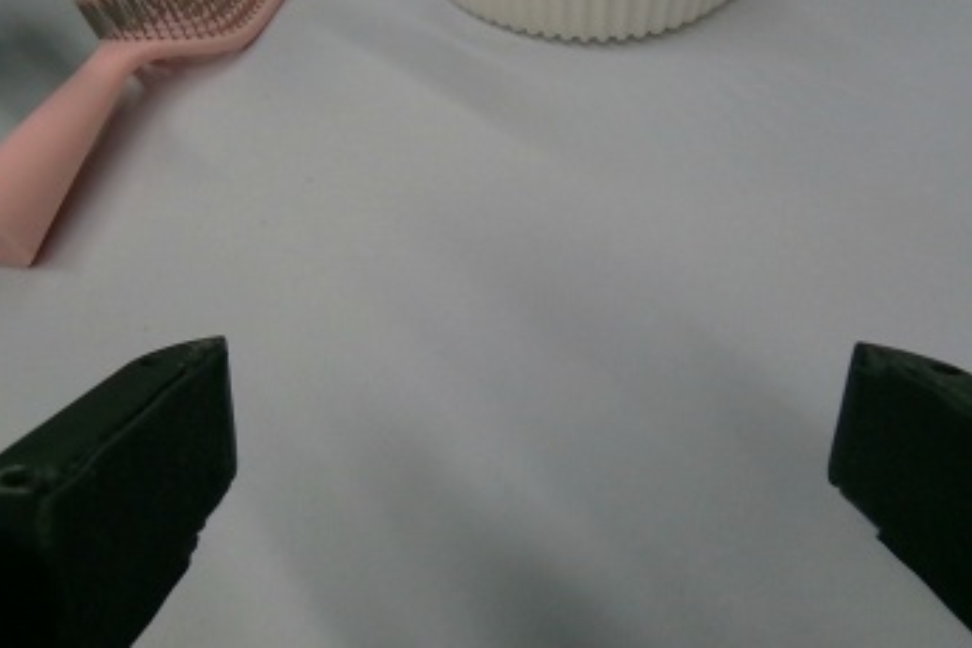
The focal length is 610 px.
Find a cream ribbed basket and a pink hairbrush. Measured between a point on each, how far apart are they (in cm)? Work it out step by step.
Cream ribbed basket: at (593, 1), depth ≈ 22.5 cm
Pink hairbrush: at (85, 85), depth ≈ 23.4 cm
Gap across the image ≈ 19.5 cm
Depth gap = 23.4 - 22.5 = 0.9 cm
Straight-line distance = sqrt(gap across the image^2 + depth gap^2) = sqrt(19.5^2 + 0.9^2) = 19.5 cm
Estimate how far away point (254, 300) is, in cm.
19.1
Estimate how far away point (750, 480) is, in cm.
13.9
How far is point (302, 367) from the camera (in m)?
0.174
